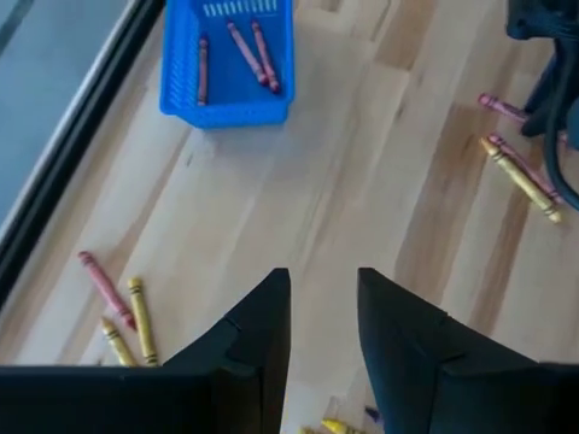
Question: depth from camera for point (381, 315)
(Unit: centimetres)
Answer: 8.4cm or so.

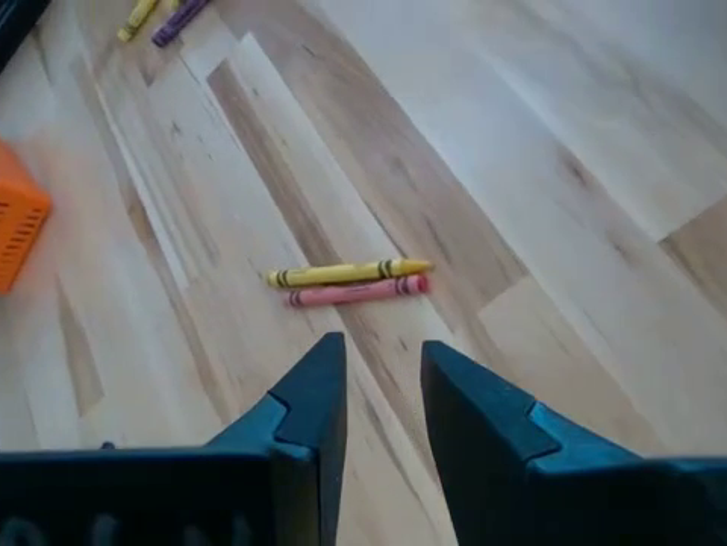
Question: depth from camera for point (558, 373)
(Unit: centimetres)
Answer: 20.4cm or so.

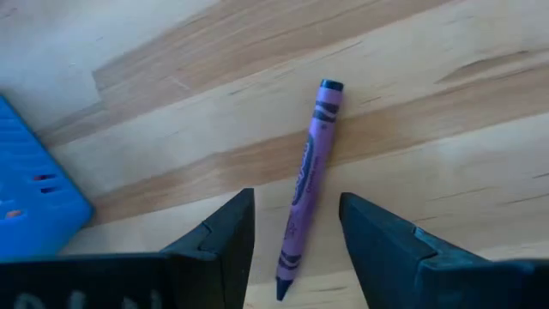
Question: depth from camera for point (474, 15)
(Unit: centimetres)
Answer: 8.2cm or so.

